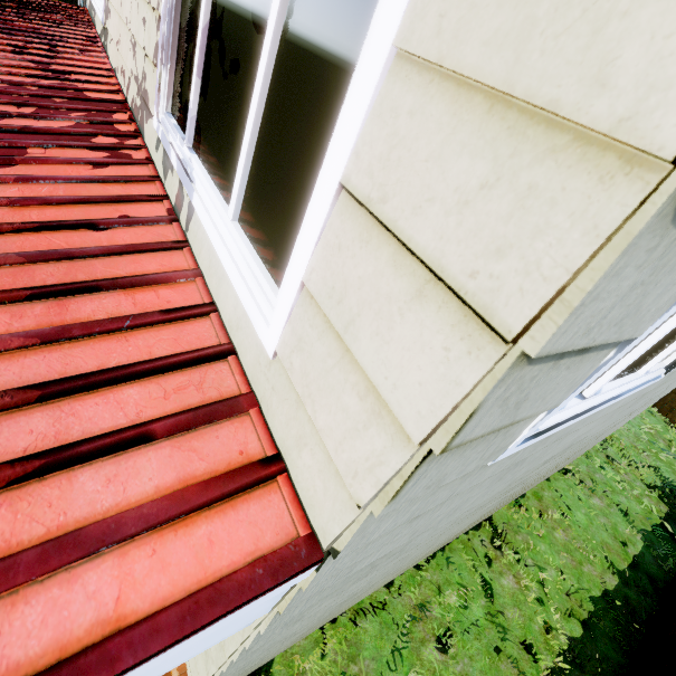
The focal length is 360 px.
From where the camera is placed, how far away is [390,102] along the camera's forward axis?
648mm

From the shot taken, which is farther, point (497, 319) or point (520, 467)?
point (520, 467)

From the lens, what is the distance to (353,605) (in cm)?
402

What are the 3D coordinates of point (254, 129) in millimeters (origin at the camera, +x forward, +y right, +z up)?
(1185, -276, 690)

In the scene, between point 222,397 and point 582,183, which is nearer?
point 582,183

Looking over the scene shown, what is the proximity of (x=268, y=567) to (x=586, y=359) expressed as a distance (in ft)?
2.80

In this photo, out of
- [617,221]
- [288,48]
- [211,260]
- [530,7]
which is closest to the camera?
[617,221]

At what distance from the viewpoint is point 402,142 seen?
2.05 ft

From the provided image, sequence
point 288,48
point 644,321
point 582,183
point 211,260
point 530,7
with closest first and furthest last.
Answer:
point 582,183, point 530,7, point 644,321, point 288,48, point 211,260

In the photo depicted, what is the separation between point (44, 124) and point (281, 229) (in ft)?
7.67

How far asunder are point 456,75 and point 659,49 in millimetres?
266

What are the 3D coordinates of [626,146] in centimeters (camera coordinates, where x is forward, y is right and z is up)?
(38, 31, 21)

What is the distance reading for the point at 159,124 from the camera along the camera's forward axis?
2.08 meters

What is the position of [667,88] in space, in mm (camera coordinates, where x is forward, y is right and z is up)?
(343, 322, 243)

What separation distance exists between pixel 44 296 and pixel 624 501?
10.6 meters

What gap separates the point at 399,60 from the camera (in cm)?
63

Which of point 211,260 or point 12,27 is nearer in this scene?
point 211,260

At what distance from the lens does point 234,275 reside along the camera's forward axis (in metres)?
1.28

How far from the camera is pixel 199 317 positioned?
1394 millimetres

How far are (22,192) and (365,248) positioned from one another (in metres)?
1.95

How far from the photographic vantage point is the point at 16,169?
1.89 metres

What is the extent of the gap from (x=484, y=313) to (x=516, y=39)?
1.16 feet

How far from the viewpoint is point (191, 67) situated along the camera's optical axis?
173 cm
